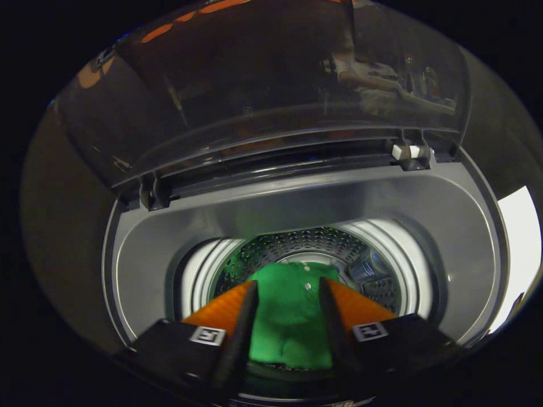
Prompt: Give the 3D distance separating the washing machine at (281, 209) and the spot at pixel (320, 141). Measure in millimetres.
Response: 67

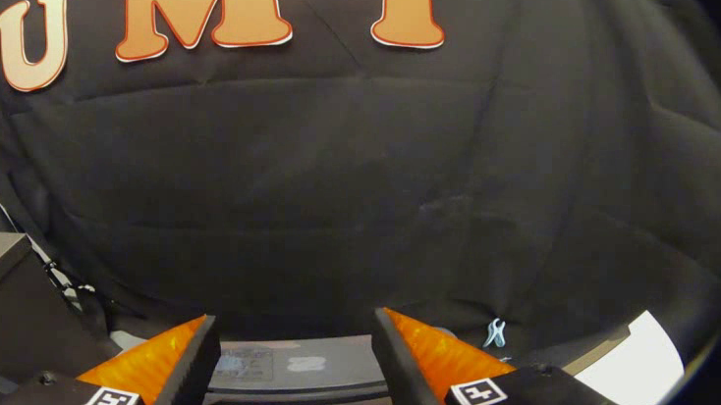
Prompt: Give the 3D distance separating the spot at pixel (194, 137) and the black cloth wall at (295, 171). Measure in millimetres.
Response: 240

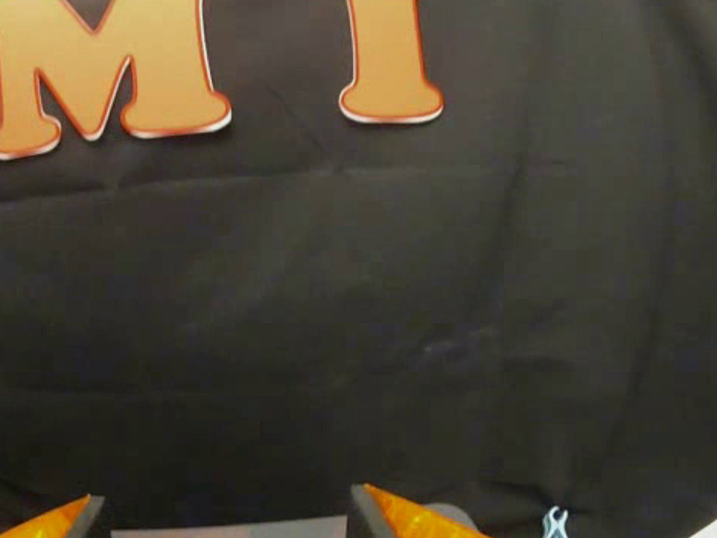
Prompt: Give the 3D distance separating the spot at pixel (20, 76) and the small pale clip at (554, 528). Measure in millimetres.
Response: 1592

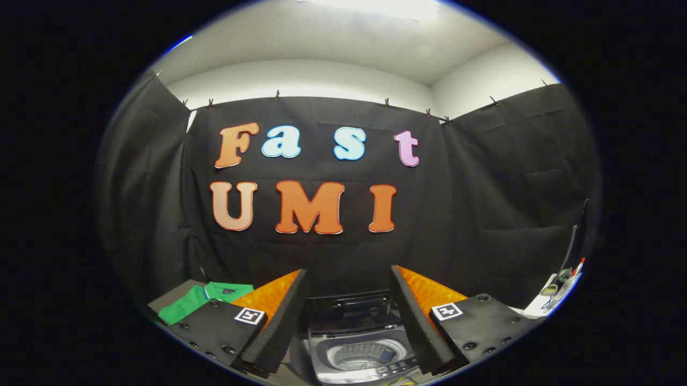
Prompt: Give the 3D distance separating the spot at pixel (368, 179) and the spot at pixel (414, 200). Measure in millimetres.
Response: 345

